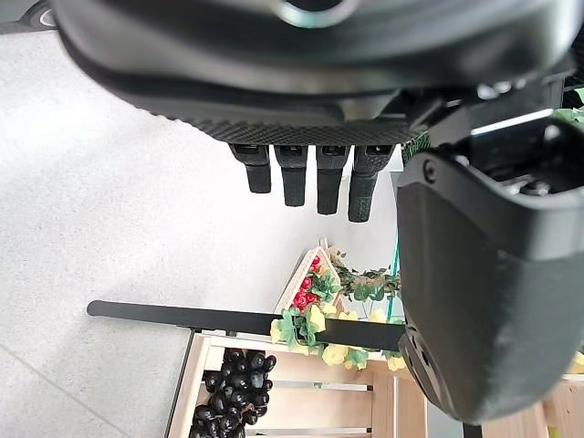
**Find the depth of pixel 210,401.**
36.9 cm

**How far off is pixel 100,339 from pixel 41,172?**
35.3 cm

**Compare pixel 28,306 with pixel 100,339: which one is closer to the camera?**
pixel 28,306

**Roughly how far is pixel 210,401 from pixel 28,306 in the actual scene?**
39.7 cm

